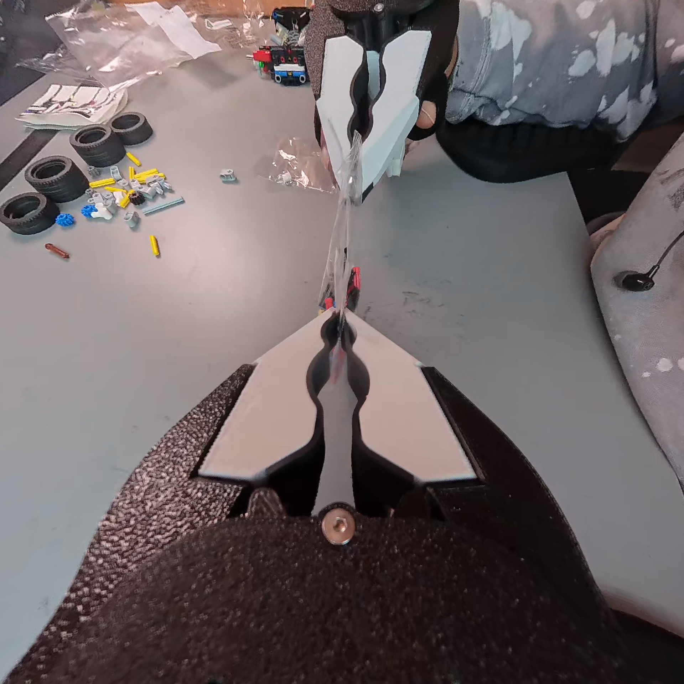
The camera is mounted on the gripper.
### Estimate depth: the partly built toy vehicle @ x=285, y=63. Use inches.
14.6 in

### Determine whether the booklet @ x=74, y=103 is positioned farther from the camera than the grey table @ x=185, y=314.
Yes

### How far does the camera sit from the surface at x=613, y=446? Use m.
0.179 m

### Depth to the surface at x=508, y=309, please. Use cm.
22.5 cm

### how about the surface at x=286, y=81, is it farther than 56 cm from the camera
No

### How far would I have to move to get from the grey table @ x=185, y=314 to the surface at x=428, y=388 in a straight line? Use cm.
20.9 cm

